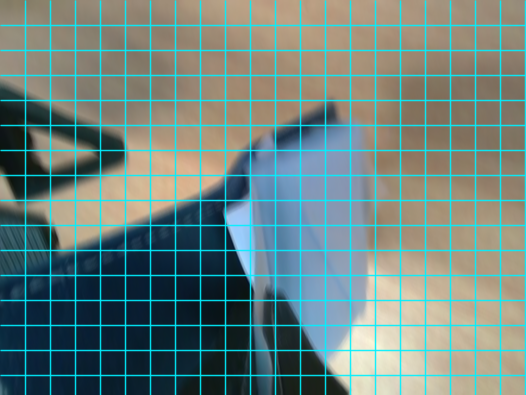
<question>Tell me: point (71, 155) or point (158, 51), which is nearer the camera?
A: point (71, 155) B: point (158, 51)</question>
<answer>B</answer>
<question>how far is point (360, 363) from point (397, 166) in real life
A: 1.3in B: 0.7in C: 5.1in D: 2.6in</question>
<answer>C</answer>
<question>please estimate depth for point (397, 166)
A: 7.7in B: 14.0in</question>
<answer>A</answer>
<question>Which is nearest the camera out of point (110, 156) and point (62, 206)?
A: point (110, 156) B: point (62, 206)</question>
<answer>A</answer>
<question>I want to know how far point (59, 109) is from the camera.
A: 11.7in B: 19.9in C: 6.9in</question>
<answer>A</answer>
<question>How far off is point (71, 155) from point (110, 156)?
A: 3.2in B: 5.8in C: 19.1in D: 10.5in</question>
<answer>B</answer>
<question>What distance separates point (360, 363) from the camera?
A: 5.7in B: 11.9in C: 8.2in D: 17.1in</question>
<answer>C</answer>
